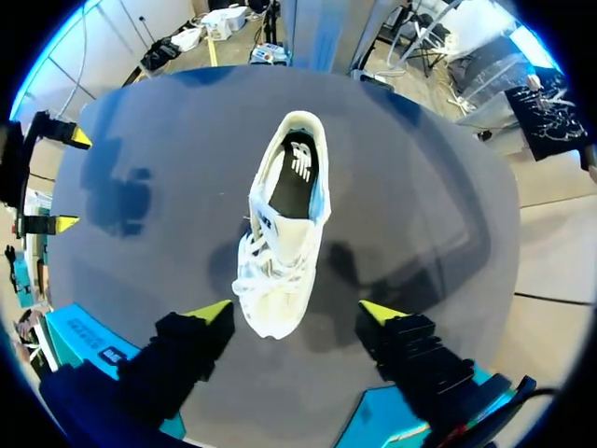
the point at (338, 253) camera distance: 30 centimeters
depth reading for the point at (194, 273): 28 centimeters
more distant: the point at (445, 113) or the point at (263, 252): the point at (445, 113)
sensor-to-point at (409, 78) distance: 123 centimeters
